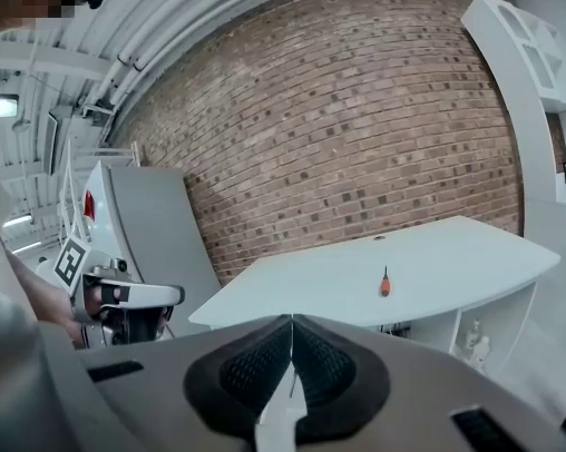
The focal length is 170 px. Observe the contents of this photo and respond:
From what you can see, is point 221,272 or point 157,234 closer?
point 157,234

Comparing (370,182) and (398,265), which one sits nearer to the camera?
(398,265)

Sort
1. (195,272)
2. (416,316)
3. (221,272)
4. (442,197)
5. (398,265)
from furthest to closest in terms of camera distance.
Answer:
1. (221,272)
2. (195,272)
3. (442,197)
4. (398,265)
5. (416,316)

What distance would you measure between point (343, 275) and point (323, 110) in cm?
81.4

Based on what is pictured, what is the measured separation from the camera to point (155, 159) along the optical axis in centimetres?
121.9

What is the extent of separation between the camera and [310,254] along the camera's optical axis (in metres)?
0.856

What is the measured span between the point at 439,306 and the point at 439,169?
2.524 ft

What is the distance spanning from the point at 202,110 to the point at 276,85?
55.2 centimetres

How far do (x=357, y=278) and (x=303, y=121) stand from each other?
2.657ft

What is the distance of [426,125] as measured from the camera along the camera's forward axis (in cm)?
61.9

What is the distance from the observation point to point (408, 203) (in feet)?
2.415

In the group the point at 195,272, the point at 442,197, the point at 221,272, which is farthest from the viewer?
the point at 221,272

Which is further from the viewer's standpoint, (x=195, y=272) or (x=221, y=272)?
(x=221, y=272)

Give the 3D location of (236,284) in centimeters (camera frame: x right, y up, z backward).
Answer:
(-22.2, -27.7, -76.2)

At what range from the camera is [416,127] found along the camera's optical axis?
641mm

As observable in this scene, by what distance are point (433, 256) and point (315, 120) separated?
820mm

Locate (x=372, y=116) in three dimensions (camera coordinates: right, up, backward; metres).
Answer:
(0.446, 0.562, -0.704)

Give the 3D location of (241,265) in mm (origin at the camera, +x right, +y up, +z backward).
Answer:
(-295, -277, -1147)

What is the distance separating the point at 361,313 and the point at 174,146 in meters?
1.533

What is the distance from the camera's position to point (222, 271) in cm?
121.8

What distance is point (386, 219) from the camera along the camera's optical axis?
0.791m

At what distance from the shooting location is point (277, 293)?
57.3cm

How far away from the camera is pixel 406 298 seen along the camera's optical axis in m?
0.321
